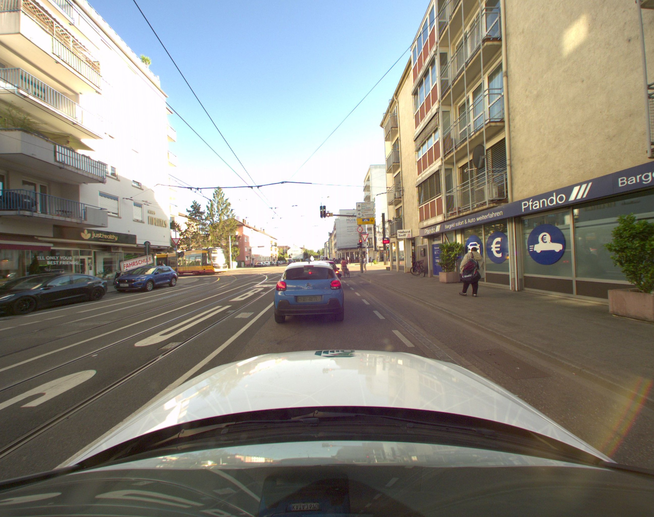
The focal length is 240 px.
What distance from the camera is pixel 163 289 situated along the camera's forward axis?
52.9ft

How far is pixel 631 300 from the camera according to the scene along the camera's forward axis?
451cm

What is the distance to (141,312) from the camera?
788 centimetres

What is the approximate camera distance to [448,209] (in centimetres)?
1140

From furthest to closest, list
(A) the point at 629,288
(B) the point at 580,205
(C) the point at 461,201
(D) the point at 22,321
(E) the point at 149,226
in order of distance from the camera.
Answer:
1. (E) the point at 149,226
2. (C) the point at 461,201
3. (D) the point at 22,321
4. (B) the point at 580,205
5. (A) the point at 629,288

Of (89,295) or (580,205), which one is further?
(89,295)

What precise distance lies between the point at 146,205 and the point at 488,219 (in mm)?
23593

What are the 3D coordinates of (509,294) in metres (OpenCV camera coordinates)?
(5.53, 1.16, 7.59)

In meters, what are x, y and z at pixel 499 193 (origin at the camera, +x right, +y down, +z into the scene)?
(5.91, -2.22, 8.63)

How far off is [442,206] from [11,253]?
858 inches

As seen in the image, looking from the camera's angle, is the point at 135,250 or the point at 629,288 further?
the point at 135,250

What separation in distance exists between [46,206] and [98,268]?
5.30 meters

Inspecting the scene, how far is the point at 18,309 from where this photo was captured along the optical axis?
350 inches

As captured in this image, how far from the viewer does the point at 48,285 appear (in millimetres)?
9980

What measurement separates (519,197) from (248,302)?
1000cm

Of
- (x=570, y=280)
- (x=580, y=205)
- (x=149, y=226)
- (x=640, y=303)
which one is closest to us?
(x=640, y=303)

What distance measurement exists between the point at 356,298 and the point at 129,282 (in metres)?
13.9

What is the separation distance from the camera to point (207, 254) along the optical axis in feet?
105

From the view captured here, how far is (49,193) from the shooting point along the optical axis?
14672mm

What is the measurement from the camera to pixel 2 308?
8.61 meters

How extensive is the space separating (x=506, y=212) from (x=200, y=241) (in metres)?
60.0

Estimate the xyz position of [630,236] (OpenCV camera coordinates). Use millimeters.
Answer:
(5468, -376, 4472)

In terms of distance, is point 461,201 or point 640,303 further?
point 461,201
